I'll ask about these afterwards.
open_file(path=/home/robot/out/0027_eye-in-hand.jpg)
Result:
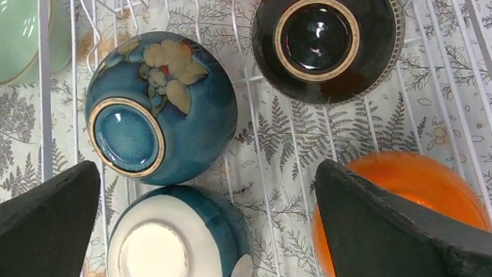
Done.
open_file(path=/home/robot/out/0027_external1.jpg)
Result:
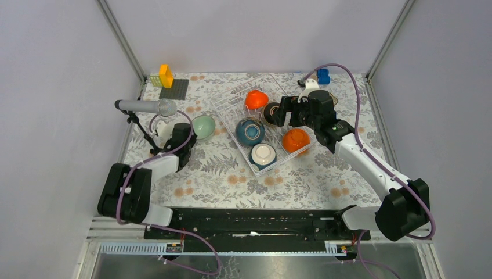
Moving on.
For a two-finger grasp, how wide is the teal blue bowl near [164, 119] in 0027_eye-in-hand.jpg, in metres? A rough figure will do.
0.11
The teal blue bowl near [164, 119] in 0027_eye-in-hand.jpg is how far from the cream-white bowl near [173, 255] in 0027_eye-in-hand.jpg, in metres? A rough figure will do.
0.09
